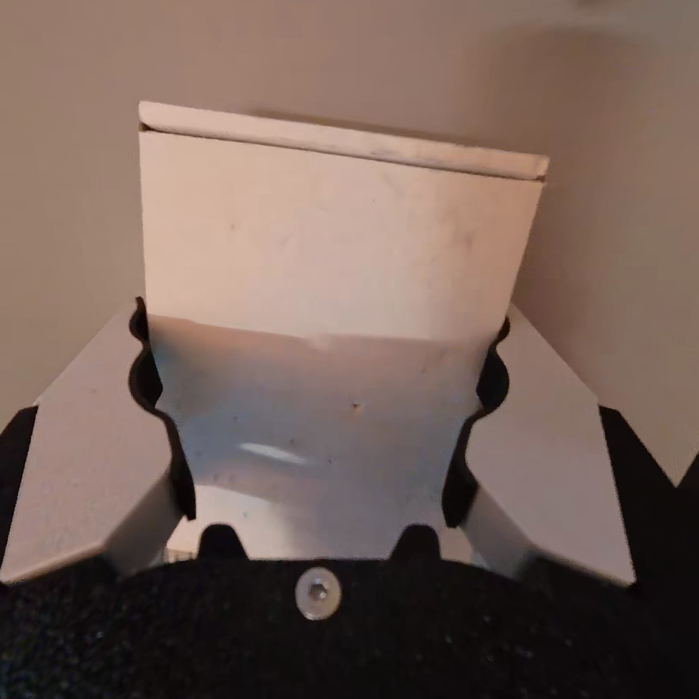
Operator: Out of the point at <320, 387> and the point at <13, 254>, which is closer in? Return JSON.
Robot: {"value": "point at <320, 387>"}
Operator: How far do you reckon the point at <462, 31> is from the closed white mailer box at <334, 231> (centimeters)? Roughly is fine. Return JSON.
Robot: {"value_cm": 9}
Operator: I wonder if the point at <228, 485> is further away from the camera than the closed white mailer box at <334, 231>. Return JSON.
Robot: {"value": true}
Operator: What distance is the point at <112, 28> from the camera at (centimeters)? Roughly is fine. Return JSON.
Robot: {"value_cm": 13}
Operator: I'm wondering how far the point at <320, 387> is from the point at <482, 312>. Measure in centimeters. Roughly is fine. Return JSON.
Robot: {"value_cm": 5}
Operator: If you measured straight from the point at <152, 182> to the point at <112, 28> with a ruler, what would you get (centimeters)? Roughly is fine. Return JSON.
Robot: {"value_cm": 9}
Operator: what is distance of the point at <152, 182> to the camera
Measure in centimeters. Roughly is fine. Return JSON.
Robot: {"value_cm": 9}
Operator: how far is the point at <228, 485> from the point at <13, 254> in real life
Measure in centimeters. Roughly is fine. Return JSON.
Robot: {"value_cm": 14}
